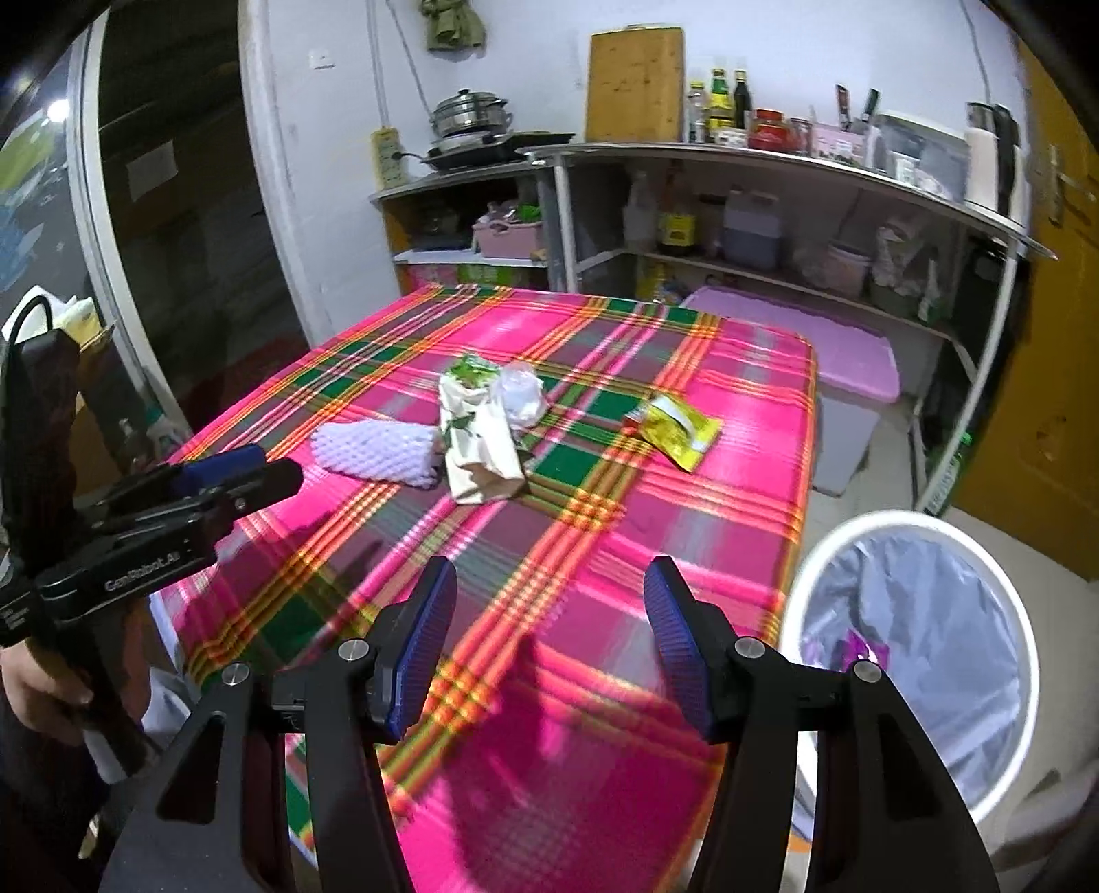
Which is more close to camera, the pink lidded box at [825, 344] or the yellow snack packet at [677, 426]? yellow snack packet
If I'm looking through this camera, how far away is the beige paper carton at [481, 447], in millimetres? 253
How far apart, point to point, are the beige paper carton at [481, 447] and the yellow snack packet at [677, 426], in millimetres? 126
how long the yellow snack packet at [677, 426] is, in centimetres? 5.4
